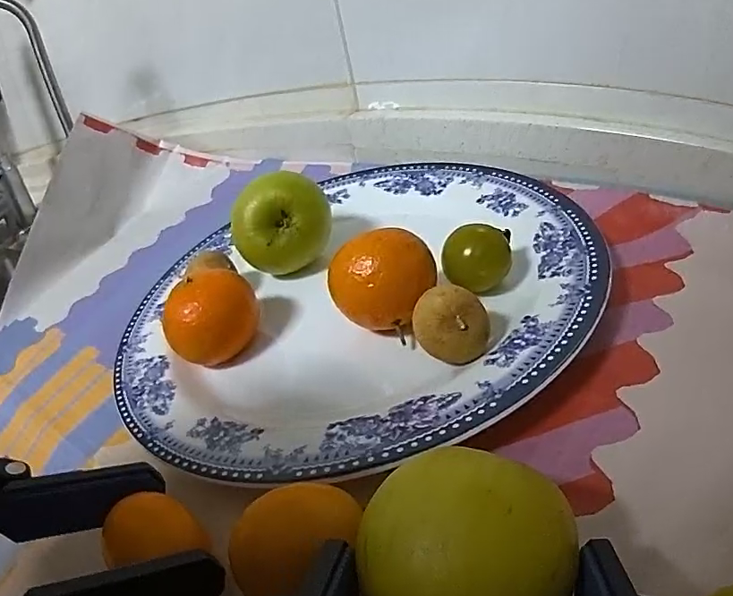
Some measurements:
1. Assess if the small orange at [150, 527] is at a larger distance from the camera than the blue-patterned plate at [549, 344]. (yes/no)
No.
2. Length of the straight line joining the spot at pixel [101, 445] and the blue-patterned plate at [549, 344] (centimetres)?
18.1
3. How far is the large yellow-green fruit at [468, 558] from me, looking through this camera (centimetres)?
9.0
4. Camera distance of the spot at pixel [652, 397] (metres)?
0.159
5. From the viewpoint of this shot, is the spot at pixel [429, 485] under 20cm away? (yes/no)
Yes.
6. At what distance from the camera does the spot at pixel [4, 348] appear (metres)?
0.319
